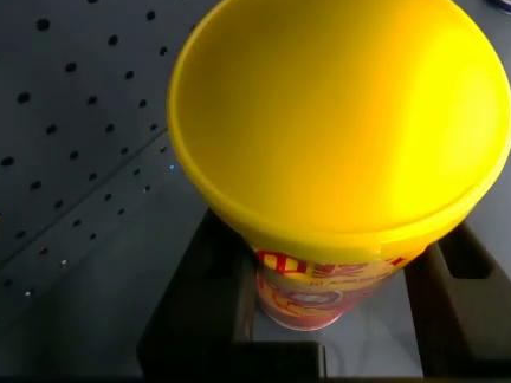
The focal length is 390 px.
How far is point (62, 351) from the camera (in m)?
0.24
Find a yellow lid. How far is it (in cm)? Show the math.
Location: (340, 98)
Edges: (216, 7), (463, 217)
Apparent size = √((463 − 216)² + (217 − 7)²) = 324 px
Real size ≈ 6.0 cm
Depth = focal length × real size ÷ apparent size = 390 × 6.0 ÷ 324 = 7.2 cm
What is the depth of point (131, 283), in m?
0.27
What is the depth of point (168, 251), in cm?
27.8
